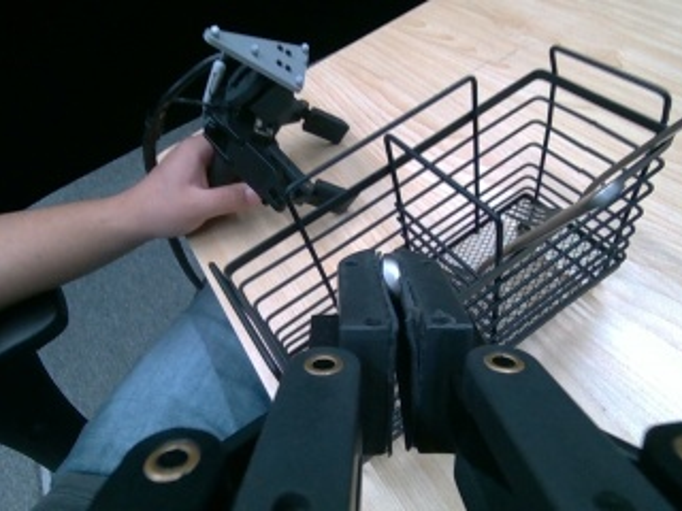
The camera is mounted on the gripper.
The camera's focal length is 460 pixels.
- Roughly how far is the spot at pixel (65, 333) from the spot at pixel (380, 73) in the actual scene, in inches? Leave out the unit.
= 46.1
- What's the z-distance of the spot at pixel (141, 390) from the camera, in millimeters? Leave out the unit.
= 392
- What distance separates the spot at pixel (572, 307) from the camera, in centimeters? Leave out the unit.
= 29.5
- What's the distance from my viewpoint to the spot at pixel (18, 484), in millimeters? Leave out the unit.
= 1032
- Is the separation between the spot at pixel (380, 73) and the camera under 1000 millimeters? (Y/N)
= Y
